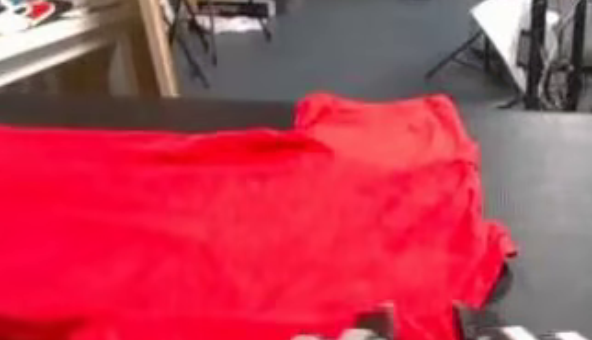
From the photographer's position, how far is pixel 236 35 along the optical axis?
4.445 metres

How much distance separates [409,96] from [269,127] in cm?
254.1

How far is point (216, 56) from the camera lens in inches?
156.99

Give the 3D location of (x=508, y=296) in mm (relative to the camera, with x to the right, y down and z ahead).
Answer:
(109, 65, 299)

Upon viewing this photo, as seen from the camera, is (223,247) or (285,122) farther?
(285,122)

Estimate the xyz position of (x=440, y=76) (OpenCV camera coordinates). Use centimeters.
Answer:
(78.5, -50.9, 323.0)

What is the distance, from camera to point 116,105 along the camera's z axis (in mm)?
645

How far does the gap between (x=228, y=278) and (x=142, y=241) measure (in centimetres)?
7.1

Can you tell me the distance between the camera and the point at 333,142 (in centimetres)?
48.8

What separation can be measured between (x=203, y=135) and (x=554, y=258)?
0.323 m

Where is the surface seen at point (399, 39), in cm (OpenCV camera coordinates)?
(71.0, -88.6, 408.2)

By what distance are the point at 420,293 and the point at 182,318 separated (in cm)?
11.2

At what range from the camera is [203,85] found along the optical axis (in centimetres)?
338.5

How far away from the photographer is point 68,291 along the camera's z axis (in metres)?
0.340

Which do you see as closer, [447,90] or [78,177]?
[78,177]

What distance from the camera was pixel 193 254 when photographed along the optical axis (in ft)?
1.194

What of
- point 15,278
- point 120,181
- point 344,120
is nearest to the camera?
point 15,278

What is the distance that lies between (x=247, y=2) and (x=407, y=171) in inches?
179.97

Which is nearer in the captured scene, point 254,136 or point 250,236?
point 250,236

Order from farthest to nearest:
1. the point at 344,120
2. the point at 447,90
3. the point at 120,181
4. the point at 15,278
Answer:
the point at 447,90, the point at 344,120, the point at 120,181, the point at 15,278

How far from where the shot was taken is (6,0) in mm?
1059

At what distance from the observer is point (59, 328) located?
0.295m

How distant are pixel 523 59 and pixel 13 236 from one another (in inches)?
114.32
